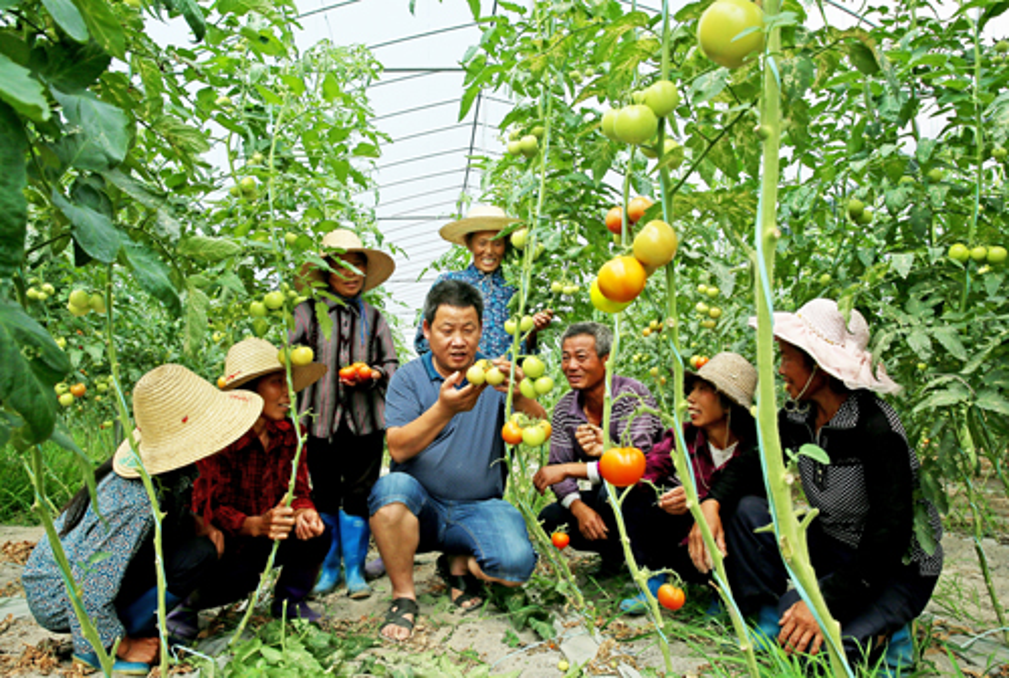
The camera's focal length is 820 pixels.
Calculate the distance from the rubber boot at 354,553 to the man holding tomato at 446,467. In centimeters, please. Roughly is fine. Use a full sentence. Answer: The rubber boot at 354,553 and the man holding tomato at 446,467 sit about 51 cm from each other.
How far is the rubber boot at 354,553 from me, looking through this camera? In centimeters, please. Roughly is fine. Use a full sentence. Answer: The camera is separated from the rubber boot at 354,553 by 265 cm.
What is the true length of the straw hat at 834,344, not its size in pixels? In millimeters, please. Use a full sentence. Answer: The longest side of the straw hat at 834,344 is approximately 327 mm.
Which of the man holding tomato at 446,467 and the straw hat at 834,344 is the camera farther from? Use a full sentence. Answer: In terms of distance to the camera, between the man holding tomato at 446,467 and the straw hat at 834,344 the larger belongs to the man holding tomato.
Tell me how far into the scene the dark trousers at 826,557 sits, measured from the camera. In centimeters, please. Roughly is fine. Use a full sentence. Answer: Looking through the camera, the dark trousers at 826,557 is about 197 cm away.
